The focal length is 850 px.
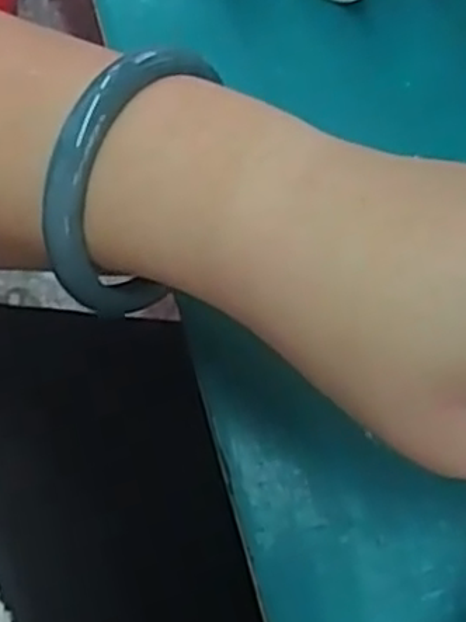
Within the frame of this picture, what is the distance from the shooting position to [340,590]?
0.269 m

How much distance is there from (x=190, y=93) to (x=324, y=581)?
0.507 feet

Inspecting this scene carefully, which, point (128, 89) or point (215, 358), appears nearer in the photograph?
point (128, 89)

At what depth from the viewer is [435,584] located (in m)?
0.266

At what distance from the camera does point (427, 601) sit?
0.871 ft

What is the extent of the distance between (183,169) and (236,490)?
0.122 meters

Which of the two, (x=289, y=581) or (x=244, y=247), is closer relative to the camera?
(x=244, y=247)

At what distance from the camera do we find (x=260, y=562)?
27.1cm

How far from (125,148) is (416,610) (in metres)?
0.166

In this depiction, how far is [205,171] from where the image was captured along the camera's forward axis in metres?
0.195

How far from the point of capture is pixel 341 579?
0.883 feet

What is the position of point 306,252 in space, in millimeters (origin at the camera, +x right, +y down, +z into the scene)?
(16, -13, 183)

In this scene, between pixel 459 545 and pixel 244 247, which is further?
pixel 459 545

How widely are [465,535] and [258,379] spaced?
0.080 metres

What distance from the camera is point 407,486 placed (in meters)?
0.272

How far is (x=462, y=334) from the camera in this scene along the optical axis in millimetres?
168

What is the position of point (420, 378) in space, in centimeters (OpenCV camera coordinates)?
(3.9, 1.4, 17.7)

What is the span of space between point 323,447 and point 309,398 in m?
0.016

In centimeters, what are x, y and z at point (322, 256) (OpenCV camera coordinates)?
(1.9, -1.2, 18.1)

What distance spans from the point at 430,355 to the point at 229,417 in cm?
11.6

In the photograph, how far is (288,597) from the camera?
269 mm
